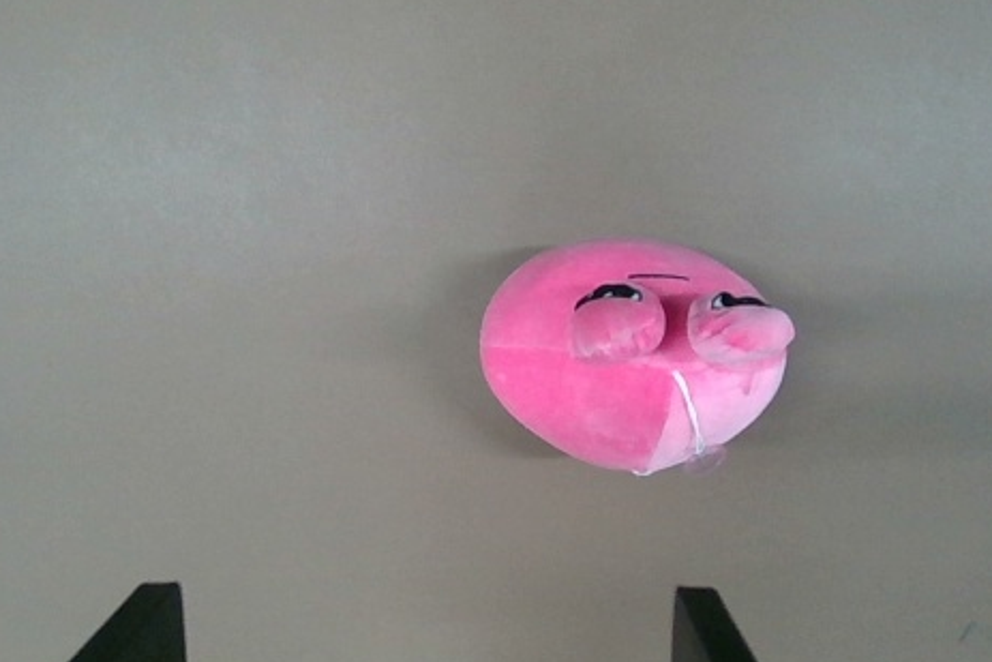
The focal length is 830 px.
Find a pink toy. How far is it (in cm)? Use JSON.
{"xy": [633, 350], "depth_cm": 42.6}
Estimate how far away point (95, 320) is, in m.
0.60
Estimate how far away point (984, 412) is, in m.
0.61
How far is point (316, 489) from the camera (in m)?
0.62
